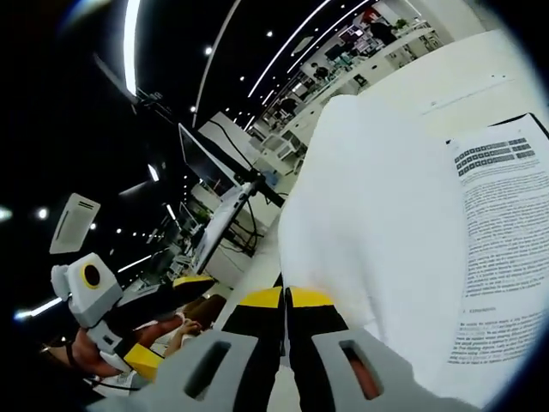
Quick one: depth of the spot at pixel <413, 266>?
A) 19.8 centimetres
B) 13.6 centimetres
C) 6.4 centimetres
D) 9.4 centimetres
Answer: B
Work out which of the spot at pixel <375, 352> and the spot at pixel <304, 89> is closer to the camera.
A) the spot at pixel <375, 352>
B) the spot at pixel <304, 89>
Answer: A
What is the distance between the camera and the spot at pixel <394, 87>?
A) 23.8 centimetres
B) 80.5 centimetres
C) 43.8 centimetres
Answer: C
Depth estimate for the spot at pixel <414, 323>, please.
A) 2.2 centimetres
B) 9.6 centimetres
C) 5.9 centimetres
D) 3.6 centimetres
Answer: B
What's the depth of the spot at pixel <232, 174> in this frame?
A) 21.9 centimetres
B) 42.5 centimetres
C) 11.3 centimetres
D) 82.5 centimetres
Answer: B
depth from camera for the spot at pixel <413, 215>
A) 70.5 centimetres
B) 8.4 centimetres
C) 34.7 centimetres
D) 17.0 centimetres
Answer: D
